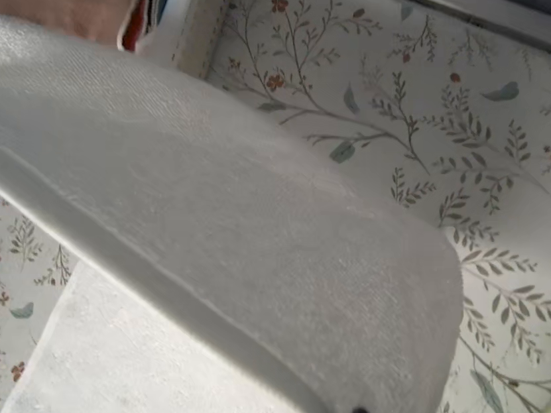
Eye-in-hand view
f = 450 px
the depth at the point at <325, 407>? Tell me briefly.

About 9.6 cm.

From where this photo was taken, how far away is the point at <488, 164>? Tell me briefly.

31.0 cm, roughly.

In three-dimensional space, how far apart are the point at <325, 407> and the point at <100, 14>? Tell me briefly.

Around 43.0 cm.

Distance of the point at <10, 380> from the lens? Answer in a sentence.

It's about 44.6 cm away.

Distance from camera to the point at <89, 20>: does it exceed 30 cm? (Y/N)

Y

